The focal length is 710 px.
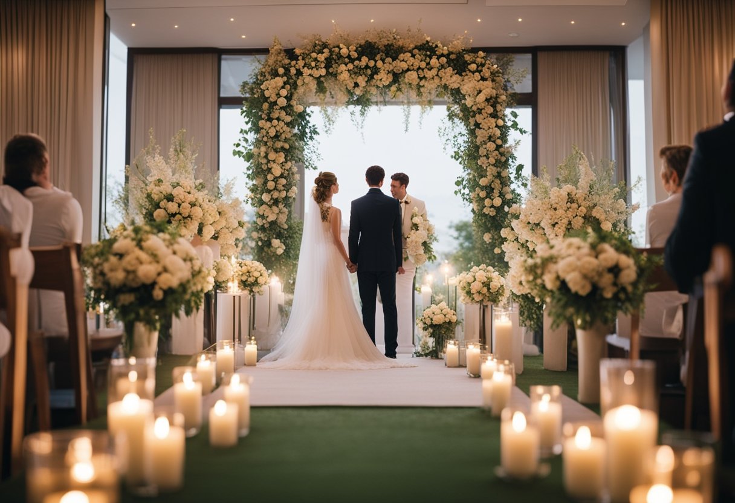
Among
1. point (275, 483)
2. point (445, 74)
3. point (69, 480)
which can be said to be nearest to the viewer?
point (69, 480)

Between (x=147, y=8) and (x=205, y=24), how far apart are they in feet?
2.39

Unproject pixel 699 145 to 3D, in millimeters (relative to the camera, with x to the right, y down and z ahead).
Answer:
(1226, -392, 2623)

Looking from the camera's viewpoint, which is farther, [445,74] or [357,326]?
[445,74]

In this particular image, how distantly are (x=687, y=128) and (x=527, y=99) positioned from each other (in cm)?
244

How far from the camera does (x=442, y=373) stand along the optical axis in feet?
19.2

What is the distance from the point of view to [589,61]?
31.0 feet

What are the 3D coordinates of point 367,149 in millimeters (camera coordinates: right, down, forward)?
(4, -1383, 9578)

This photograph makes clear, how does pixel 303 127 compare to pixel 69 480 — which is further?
pixel 303 127

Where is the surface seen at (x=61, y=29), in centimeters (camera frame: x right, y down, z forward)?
(-338, -245, 784)

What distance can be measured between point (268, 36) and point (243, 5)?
111 centimetres

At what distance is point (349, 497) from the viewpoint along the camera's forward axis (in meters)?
2.46

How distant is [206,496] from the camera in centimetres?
245

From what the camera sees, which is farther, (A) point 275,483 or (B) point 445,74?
(B) point 445,74

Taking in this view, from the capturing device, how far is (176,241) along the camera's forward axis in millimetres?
4121

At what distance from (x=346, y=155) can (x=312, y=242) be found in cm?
299

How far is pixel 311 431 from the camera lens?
354 cm

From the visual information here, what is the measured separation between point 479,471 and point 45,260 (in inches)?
90.7

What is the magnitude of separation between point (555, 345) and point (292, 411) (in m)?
3.04

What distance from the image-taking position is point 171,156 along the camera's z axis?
26.2ft

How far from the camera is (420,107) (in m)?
8.60

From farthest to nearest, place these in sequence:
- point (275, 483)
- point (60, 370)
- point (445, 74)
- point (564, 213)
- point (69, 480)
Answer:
1. point (445, 74)
2. point (564, 213)
3. point (60, 370)
4. point (275, 483)
5. point (69, 480)

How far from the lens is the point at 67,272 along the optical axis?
3.53 m
